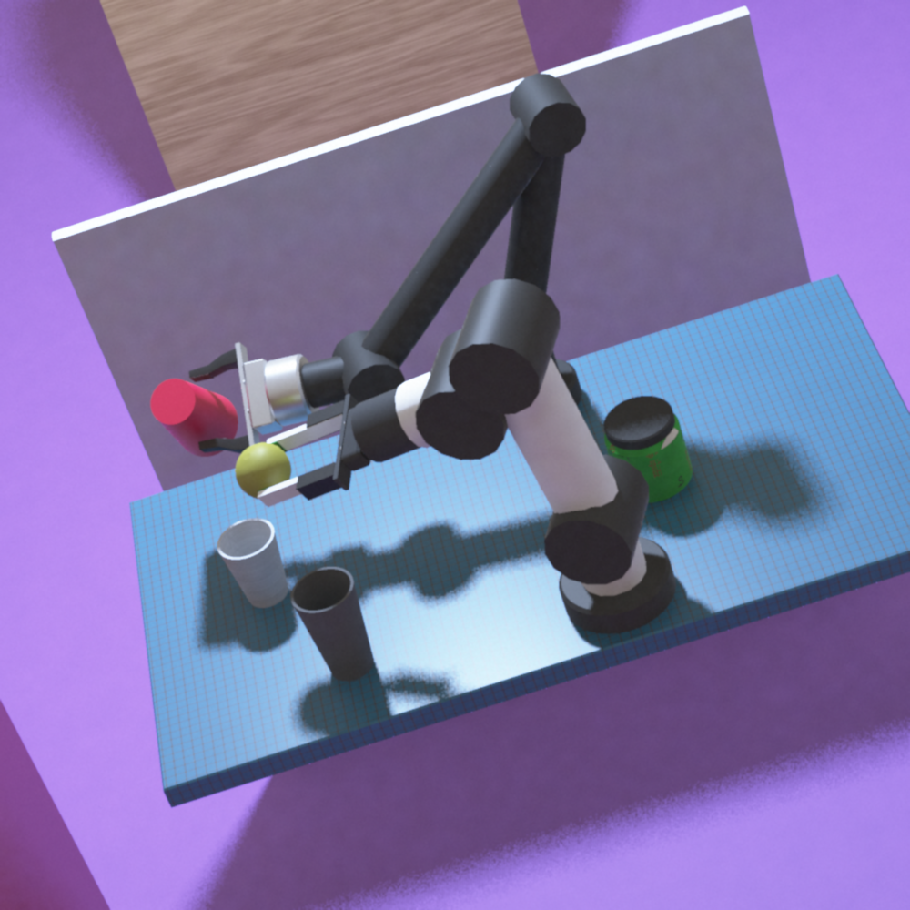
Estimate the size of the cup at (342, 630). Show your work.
Actual span ≈ 12.5 cm
Edge pixels: (313, 572), (364, 674)
Span in pixels = √((364 − 313)² + (674 − 572)²) = 114 px
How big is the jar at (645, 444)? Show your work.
Actual span ≈ 11.8 cm
Edge pixels: (631, 397), (662, 499)
Span in pixels = √((662 − 631)² + (499 − 397)²) = 107 px
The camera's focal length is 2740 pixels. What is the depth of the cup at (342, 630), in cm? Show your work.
Depth = focal length × actual span ÷ span in pixels = 2740 × 12.5 ÷ 114 = 300.4 cm
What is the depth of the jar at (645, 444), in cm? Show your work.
Depth = focal length × actual span ÷ span in pixels = 2740 × 11.8 ÷ 107 = 302.2 cm
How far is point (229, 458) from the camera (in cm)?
367.7
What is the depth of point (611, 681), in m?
3.980
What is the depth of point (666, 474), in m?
3.013
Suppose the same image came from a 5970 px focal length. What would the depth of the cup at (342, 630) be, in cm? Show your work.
Depth = focal length × actual span ÷ span in pixels = 5970 × 12.5 ÷ 114 = 654.6 cm
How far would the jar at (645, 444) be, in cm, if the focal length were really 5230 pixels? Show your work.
Depth = focal length × actual span ÷ span in pixels = 5230 × 11.8 ÷ 107 = 576.8 cm
